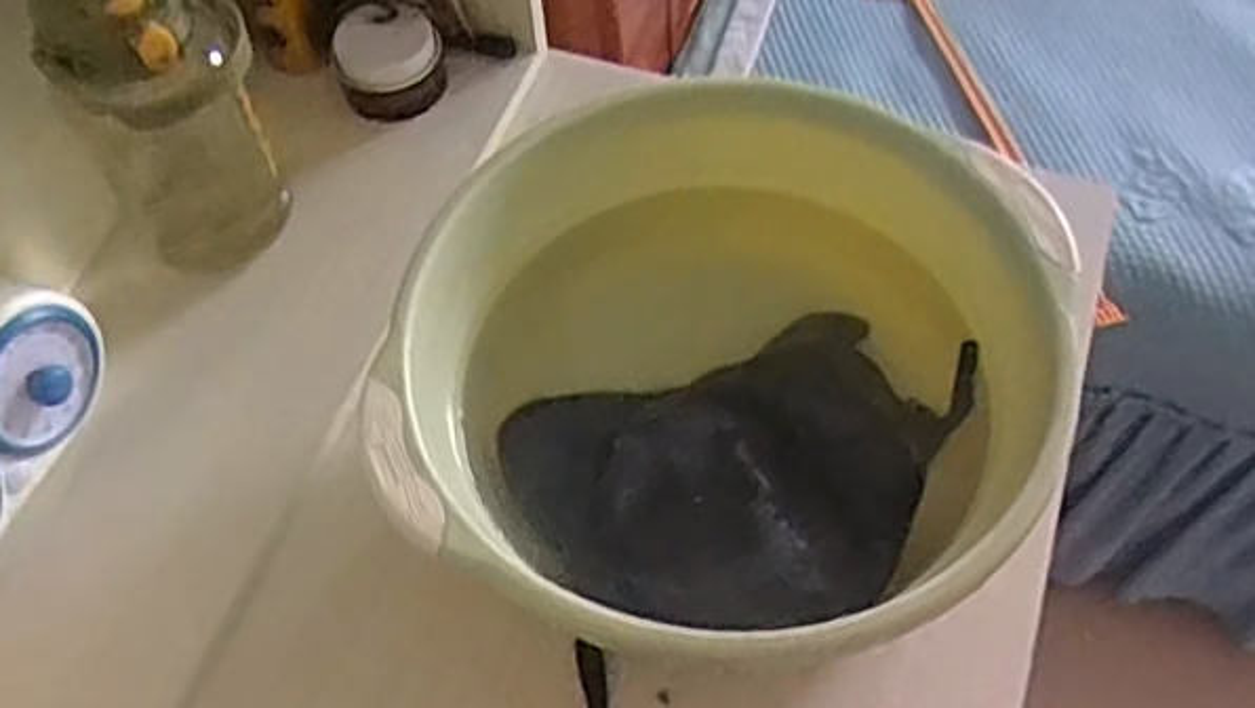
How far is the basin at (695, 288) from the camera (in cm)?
59.7
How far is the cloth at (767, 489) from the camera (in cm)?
58.5
